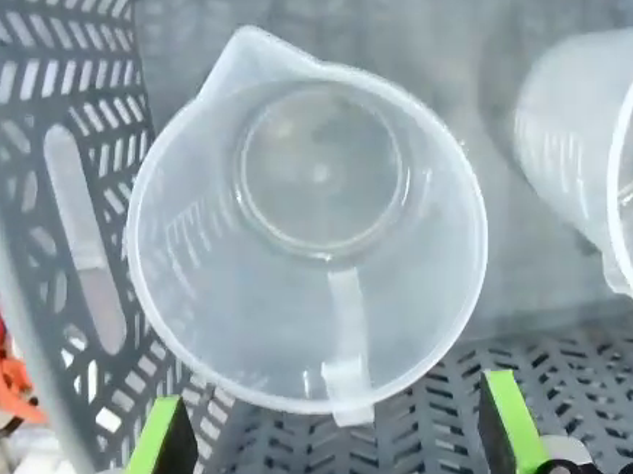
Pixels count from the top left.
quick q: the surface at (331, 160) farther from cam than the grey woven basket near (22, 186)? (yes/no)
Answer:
yes
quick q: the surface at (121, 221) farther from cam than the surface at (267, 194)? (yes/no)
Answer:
no
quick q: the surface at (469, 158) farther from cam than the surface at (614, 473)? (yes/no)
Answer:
yes
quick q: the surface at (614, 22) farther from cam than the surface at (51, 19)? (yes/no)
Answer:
yes
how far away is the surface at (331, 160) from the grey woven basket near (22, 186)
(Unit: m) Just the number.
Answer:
0.133
